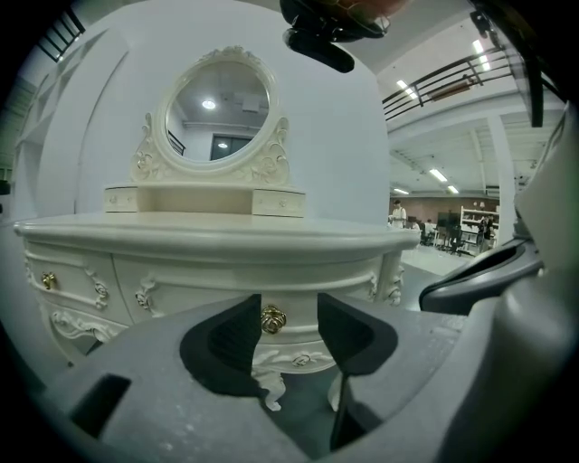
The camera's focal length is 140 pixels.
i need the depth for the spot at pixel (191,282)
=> Approximately 127 mm
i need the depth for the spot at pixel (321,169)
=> Approximately 606 mm
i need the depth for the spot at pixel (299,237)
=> Approximately 131 mm
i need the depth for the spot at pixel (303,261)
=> Approximately 139 mm
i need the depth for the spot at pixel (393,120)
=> Approximately 1957 mm
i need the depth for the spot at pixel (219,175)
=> Approximately 458 mm
